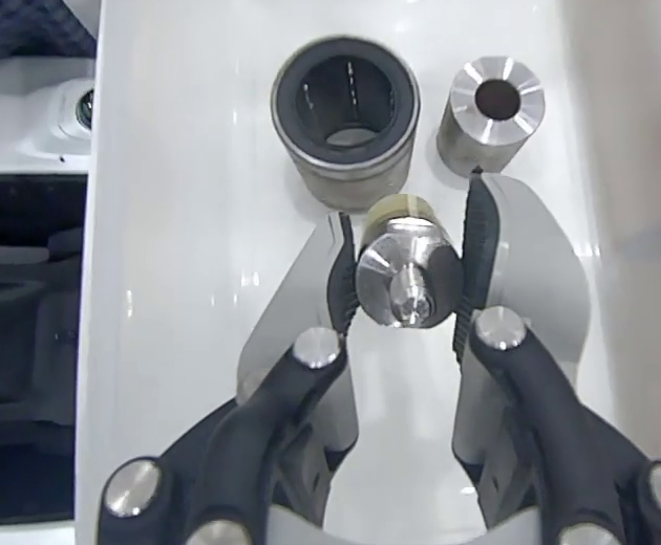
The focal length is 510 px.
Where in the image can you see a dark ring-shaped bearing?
(343, 123)

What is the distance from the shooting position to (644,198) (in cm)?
18.3

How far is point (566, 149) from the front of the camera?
0.228 m

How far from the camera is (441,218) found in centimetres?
23.3

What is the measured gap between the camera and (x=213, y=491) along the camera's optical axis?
0.234ft

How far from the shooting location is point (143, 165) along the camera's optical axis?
0.544 ft

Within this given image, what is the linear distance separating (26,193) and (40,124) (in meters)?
0.069

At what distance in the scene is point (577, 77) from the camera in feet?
0.743

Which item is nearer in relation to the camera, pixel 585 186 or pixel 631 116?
pixel 631 116

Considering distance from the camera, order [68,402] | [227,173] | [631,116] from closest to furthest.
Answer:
[631,116] → [227,173] → [68,402]

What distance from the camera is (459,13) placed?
0.239m

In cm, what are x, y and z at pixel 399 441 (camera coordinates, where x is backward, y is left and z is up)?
(-22.7, -2.8, -7.4)

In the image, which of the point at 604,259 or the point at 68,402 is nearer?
the point at 604,259

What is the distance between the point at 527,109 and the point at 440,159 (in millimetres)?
60

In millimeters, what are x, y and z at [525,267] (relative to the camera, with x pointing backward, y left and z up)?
(-97, -37, 0)

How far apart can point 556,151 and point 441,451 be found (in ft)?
0.492

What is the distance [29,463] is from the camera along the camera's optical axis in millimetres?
578

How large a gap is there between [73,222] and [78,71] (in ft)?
0.523

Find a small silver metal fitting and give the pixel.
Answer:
(401, 282)
